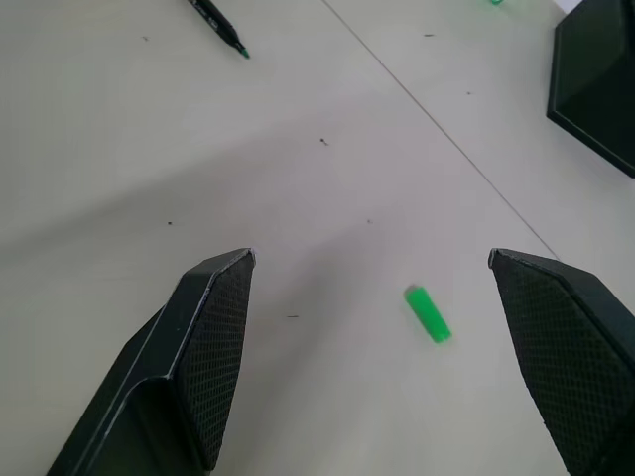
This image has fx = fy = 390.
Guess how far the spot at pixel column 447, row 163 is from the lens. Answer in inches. 11.7 inches
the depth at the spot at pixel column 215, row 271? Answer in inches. 3.0 inches
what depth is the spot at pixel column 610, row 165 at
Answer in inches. 17.1 inches
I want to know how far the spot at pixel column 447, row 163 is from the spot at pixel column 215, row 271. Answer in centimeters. 26.1 centimeters
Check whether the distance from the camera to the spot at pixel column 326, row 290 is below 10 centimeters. no
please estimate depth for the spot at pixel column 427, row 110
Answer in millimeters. 316 millimeters
